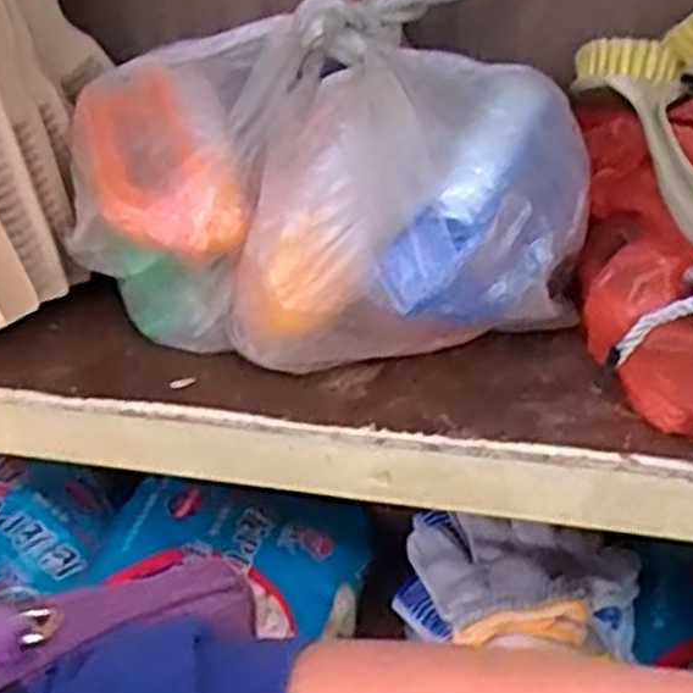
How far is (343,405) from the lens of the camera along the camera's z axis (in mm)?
418

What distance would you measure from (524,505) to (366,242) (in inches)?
5.10

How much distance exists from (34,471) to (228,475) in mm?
319

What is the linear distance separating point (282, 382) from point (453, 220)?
0.374 ft

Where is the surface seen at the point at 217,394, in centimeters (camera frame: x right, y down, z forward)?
(-5.9, 2.2, 42.6)

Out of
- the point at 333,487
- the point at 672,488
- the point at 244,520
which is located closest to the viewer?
the point at 672,488

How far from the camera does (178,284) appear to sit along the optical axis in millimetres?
438

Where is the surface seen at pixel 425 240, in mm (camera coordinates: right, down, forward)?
(32, -43, 385)

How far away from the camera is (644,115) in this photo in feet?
1.52

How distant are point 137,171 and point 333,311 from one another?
0.381 feet

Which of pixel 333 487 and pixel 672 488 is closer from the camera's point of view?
pixel 672 488

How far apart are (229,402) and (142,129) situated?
0.14 meters

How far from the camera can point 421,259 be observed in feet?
1.26

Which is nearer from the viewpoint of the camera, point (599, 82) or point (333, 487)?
point (333, 487)

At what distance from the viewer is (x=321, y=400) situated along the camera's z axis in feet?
1.38

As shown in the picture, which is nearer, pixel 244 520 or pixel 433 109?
pixel 433 109

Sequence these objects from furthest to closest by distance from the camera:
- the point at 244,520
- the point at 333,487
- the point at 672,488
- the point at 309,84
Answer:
1. the point at 244,520
2. the point at 309,84
3. the point at 333,487
4. the point at 672,488

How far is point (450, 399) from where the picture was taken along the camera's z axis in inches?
16.45

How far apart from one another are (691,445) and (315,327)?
0.16m

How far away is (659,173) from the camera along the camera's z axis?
44.1cm

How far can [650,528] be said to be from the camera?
389 mm

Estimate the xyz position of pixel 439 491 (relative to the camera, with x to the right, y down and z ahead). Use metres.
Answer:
(0.040, 0.062, 0.404)

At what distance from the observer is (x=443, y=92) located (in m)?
0.42
